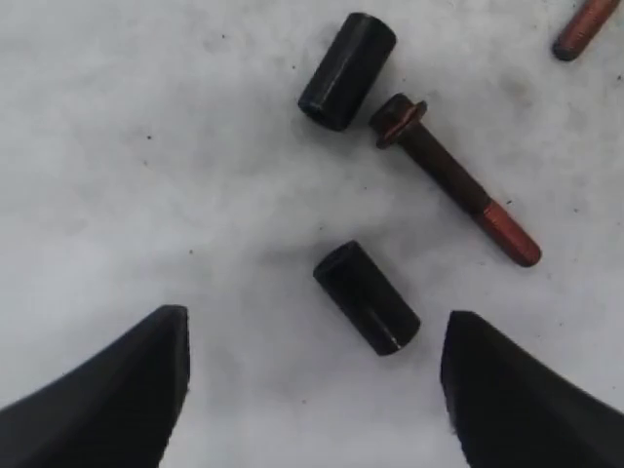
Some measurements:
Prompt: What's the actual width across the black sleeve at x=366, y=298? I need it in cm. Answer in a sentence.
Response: Edge to edge, the black sleeve at x=366, y=298 spans 1.7 cm.

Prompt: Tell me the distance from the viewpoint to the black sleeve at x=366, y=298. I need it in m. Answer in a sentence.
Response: The camera sees the black sleeve at x=366, y=298 at a depth of 0.150 m.

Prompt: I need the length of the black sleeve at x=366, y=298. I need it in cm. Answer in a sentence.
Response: Physically, the black sleeve at x=366, y=298 is about 3.7 cm in length.

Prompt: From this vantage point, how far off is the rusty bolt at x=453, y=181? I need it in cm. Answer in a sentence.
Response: The distance from the camera to the rusty bolt at x=453, y=181 is 16.2 cm.

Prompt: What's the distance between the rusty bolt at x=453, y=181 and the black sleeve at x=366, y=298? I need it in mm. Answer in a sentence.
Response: A string stretched from the rusty bolt at x=453, y=181 to the black sleeve at x=366, y=298 would measure 50 mm.

